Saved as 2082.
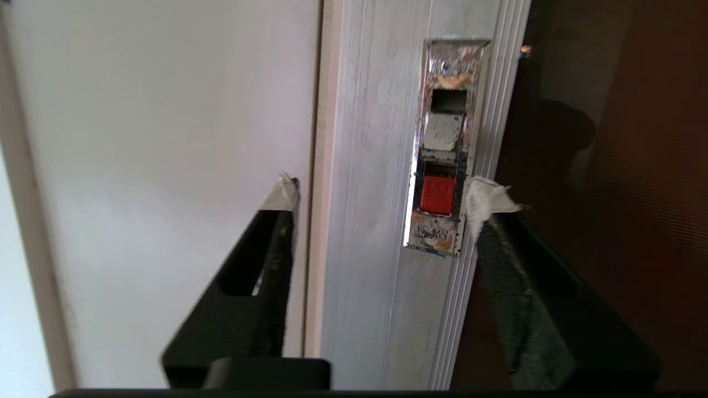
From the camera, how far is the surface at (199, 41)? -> roughly 0.417 m
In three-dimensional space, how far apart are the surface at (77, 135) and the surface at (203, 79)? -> roughly 0.257 m
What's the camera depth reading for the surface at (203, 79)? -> roughly 0.429 m
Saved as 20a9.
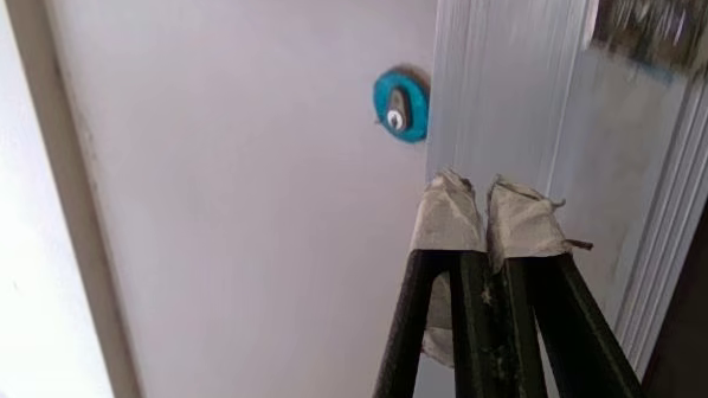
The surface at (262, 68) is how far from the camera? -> roughly 0.569 m
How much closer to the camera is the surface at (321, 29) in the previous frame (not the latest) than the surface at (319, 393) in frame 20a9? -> 0.350 m
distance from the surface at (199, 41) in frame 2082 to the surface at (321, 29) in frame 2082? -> roughly 0.158 m
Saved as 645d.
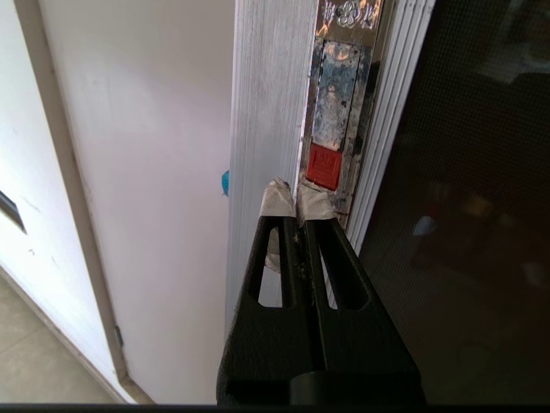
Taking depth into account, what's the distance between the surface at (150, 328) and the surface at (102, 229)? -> roughly 0.272 m
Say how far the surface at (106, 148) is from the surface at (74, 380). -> roughly 1.231 m
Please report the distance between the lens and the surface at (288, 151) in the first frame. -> roughly 0.415 m
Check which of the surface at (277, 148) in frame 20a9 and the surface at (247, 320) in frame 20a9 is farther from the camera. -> the surface at (247, 320) in frame 20a9
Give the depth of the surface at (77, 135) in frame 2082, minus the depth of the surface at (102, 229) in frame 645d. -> -0.291 m
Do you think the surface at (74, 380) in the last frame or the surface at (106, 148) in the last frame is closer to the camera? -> the surface at (106, 148) in the last frame
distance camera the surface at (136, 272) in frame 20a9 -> roughly 0.891 m
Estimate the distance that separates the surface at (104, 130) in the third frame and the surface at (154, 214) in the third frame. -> roughly 0.170 m
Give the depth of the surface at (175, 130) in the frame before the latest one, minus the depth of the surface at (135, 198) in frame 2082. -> 0.169 m
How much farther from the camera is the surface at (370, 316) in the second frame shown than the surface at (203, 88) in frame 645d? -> 0.151 m
